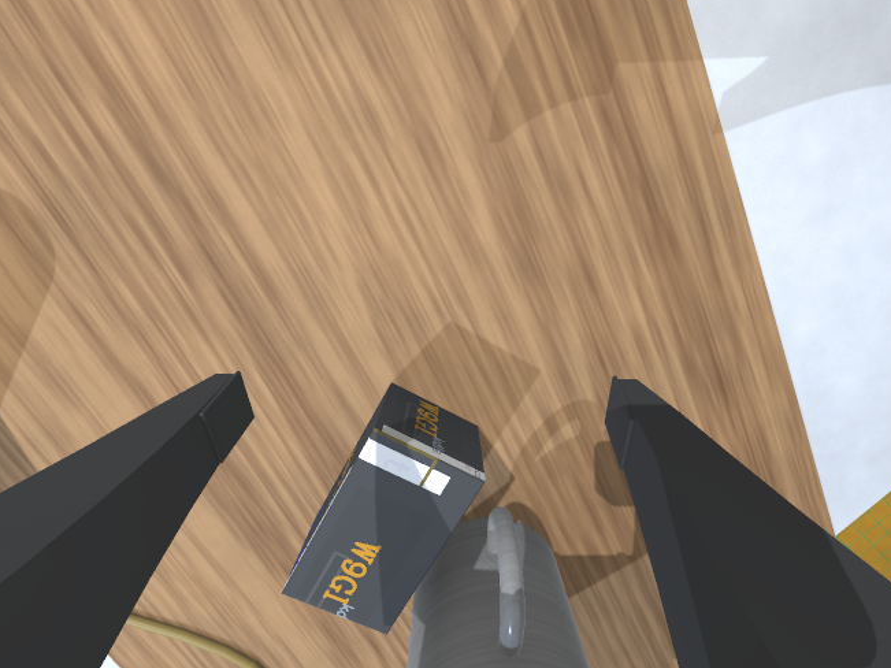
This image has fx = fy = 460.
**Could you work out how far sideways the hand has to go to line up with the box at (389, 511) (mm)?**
Left 29 millimetres.

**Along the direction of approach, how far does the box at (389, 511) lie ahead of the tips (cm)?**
4.8 centimetres.

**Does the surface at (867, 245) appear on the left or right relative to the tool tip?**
Right.

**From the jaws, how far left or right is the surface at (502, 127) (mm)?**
Right 21 millimetres.

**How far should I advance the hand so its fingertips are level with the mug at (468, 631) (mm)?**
21 millimetres.

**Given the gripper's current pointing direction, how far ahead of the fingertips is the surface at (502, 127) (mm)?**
152 millimetres.

